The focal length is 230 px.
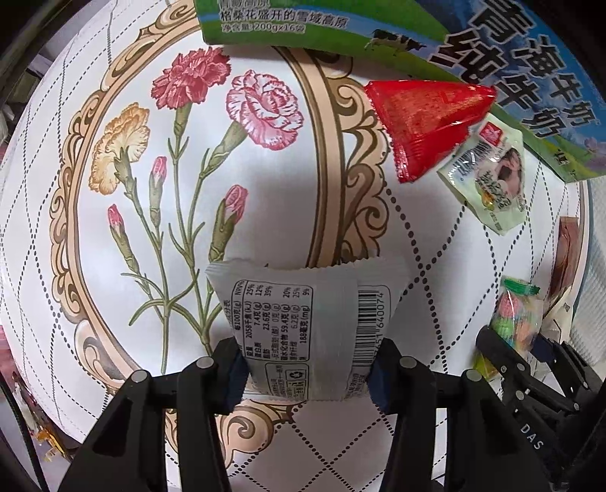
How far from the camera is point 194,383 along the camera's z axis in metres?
0.061

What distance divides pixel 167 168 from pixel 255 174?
0.038 metres

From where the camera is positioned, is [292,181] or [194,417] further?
[292,181]

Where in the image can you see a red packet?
[424, 125]

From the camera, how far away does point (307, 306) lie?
0.270 ft

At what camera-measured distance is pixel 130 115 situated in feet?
0.240

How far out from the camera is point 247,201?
8.6 centimetres

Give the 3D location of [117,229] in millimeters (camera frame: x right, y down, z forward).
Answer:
(-85, -12, 79)

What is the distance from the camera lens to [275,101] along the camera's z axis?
3.27 inches

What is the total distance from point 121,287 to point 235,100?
0.318 ft

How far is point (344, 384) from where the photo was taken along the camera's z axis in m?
0.088

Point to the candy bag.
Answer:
(514, 314)

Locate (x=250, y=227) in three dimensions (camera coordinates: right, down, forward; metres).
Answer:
(-0.021, -0.011, 0.088)

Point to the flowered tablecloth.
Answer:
(151, 189)

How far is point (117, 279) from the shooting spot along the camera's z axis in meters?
0.080

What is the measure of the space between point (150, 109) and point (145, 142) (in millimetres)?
18

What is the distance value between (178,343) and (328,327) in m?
0.066

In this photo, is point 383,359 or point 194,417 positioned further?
point 383,359

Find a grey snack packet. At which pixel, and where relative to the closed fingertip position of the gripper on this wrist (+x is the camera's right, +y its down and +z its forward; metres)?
(303, 322), offset (-0.001, -0.011, -0.049)

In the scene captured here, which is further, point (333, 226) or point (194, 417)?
point (333, 226)

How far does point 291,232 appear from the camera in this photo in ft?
0.295

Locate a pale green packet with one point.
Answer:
(492,178)
